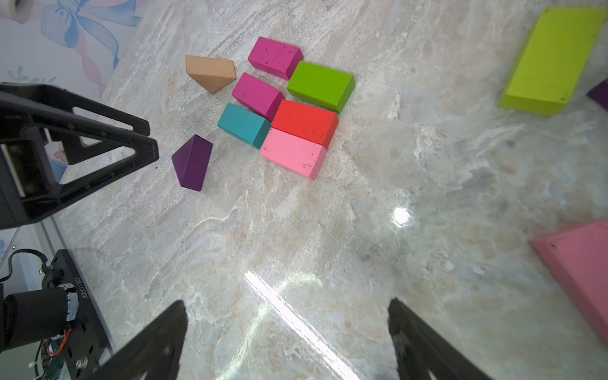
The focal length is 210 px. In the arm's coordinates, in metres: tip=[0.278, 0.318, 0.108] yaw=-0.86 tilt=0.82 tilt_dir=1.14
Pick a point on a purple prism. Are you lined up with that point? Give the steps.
Purple prism: at (191, 157)
Going straight down, the gripper lands at: (337, 284)
Gap right in the image ≈ -0.151 m
Gap up in the image ≈ 0.119 m
Image right, in the arm's axes = (cos(yaw), sin(yaw)) = (cos(-0.86), sin(-0.86)) = (0.652, -0.758)
Image up, in the arm's axes = (-sin(yaw), cos(yaw)) = (0.758, 0.652)
Move = gap right × image right + gap up × image up = -0.151 × (0.652, -0.758) + 0.119 × (0.758, 0.652) = (-0.008, 0.192) m
New position = tip + move = (0.278, 0.318) + (-0.008, 0.192) = (0.270, 0.510) m
Length of the move = √((-0.008)² + 0.192²) = 0.192 m
Lined up (within 0.02 m)? 0.192 ≥ 0.02, so no
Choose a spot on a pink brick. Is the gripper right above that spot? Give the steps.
Pink brick: at (296, 153)
Going straight down, the gripper lands at: (337, 284)
Gap right in the image ≈ -0.029 m
Gap up in the image ≈ 0.106 m
Image right, in the arm's axes = (cos(yaw), sin(yaw)) = (cos(-0.86), sin(-0.86)) = (0.652, -0.758)
Image up, in the arm's axes = (-sin(yaw), cos(yaw)) = (0.758, 0.652)
Move = gap right × image right + gap up × image up = -0.029 × (0.652, -0.758) + 0.106 × (0.758, 0.652) = (0.061, 0.091) m
New position = tip + move = (0.278, 0.318) + (0.061, 0.091) = (0.339, 0.409) m
Length of the move = √(0.061² + 0.091²) = 0.110 m
Lined up (within 0.02 m)? 0.110 ≥ 0.02, so no
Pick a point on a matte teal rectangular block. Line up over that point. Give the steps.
Matte teal rectangular block: at (239, 122)
Going straight down, the gripper lands at: (337, 284)
Gap right in the image ≈ -0.094 m
Gap up in the image ≈ 0.152 m
Image right, in the arm's axes = (cos(yaw), sin(yaw)) = (cos(-0.86), sin(-0.86)) = (0.652, -0.758)
Image up, in the arm's axes = (-sin(yaw), cos(yaw)) = (0.758, 0.652)
Move = gap right × image right + gap up × image up = -0.094 × (0.652, -0.758) + 0.152 × (0.758, 0.652) = (0.054, 0.170) m
New position = tip + move = (0.278, 0.318) + (0.054, 0.170) = (0.332, 0.488) m
Length of the move = √(0.054² + 0.170²) = 0.178 m
Lined up to begin with (within 0.02 m)? 0.178 ≥ 0.02, so no
